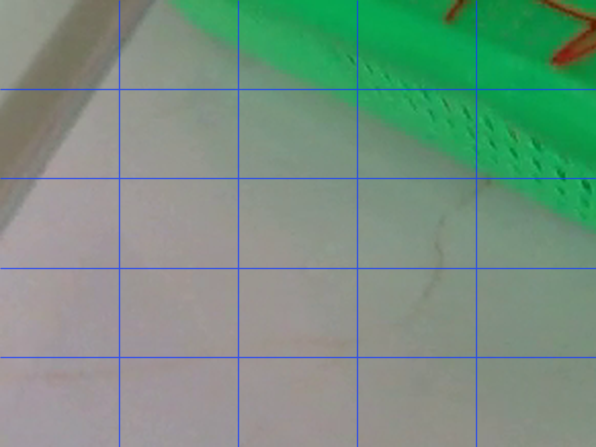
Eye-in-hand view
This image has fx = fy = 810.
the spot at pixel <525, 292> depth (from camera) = 8.9 in
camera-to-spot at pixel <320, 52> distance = 9.9 in
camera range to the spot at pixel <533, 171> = 8.2 in
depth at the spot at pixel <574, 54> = 10.4 in
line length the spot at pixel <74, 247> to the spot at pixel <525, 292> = 6.6 in
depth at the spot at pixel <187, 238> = 11.4 in
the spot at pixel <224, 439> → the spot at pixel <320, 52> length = 4.7 in
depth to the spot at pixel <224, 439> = 9.3 in
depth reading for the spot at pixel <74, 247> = 12.1 in
